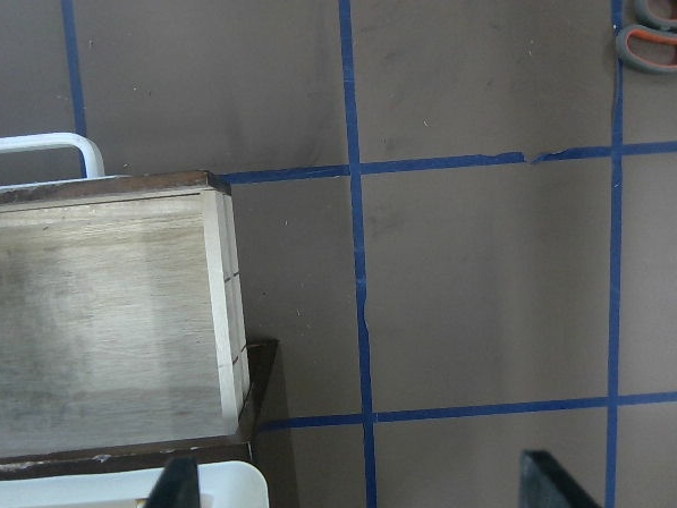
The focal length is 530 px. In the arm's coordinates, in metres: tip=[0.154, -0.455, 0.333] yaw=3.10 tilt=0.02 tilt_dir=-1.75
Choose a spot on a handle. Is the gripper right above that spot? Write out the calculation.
Handle: pixel (35, 142)
Spot straight below the gripper: (331, 304)
Gap right in the picture ~ -0.184 m
Gap up in the picture ~ 0.129 m
Picture right, in the arm's axes = (cos(yaw), sin(yaw)) = (cos(3.10), sin(3.10)) = (-0.999, 0.042)
Picture up, in the arm's axes = (-sin(yaw), cos(yaw)) = (-0.042, -0.999)
Move = gap right * picture right + gap up * picture up = -0.184 * (-0.999, 0.042) + 0.129 * (-0.042, -0.999) = (0.178, -0.137) m
Goal = tip + move = (0.154, -0.455) + (0.178, -0.137) = (0.332, -0.592) m
Distance to move = sqrt(0.178**2 + (-0.137)**2) = 0.225 m
Lined up (within 0.02 m)? 0.225 >= 0.02, so no
